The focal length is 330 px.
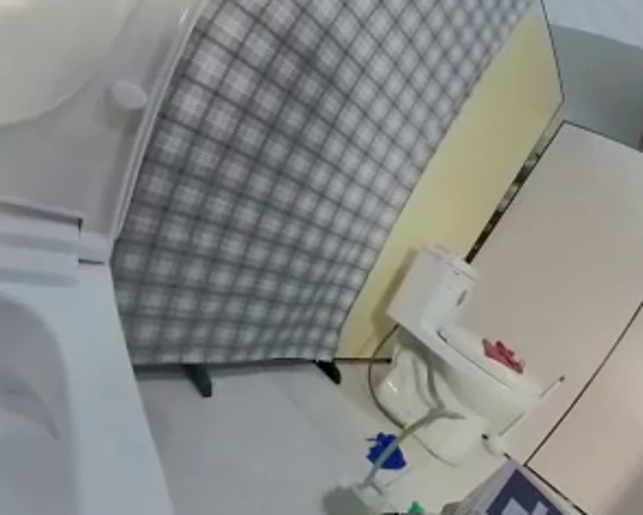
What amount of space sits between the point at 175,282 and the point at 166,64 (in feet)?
1.694

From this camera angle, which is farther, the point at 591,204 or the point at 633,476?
the point at 591,204

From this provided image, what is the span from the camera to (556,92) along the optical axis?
1.428 m

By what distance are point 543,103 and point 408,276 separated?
1155 millimetres

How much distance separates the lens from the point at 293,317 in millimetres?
1053

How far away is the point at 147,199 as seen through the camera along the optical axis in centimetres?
65.3

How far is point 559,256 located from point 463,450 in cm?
110.8

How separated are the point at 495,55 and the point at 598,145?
944mm

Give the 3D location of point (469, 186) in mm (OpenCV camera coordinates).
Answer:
(625, -329, 1360)

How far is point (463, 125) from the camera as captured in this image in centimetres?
114.4

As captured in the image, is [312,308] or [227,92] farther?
[312,308]

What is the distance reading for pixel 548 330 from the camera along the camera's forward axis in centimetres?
136.2

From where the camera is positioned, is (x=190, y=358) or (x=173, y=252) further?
(x=190, y=358)

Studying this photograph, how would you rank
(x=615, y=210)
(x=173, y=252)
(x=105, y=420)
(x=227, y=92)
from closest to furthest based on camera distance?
1. (x=105, y=420)
2. (x=227, y=92)
3. (x=173, y=252)
4. (x=615, y=210)

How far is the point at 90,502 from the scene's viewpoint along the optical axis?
12.3cm

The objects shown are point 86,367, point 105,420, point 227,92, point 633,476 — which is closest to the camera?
point 105,420

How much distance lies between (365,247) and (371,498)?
77.1cm

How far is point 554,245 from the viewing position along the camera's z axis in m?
1.468

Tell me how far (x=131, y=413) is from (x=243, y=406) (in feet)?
2.474

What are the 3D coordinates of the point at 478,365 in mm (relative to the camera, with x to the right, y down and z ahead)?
(514, 342, 959)

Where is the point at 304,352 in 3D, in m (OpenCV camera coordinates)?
(-0.069, 0.336, 1.155)

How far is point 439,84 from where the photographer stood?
0.981 m

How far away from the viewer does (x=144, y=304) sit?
0.729 meters
